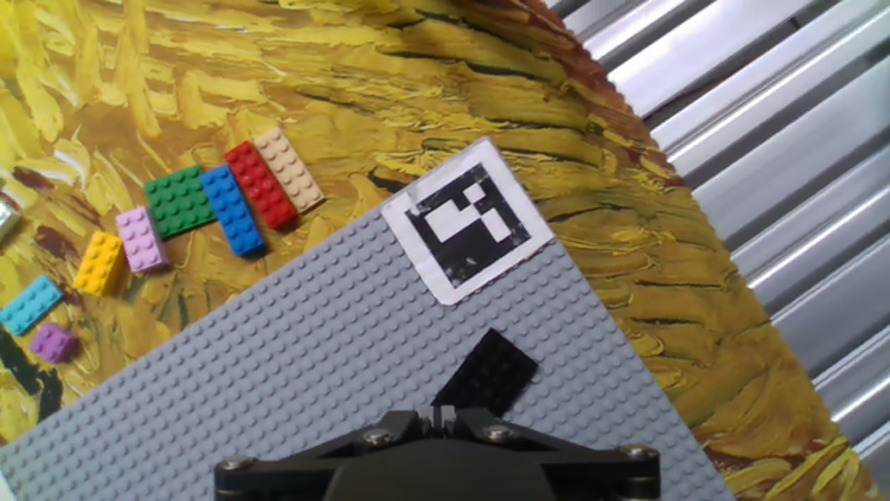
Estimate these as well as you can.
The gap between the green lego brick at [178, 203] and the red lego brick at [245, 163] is 0.016 m.
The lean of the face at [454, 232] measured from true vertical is 89 deg.
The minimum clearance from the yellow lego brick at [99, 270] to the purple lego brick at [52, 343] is 0.021 m.
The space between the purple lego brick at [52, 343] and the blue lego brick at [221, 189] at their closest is 0.093 m.
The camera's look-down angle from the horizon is 85 deg.
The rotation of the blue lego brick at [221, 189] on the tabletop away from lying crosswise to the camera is 63 deg.
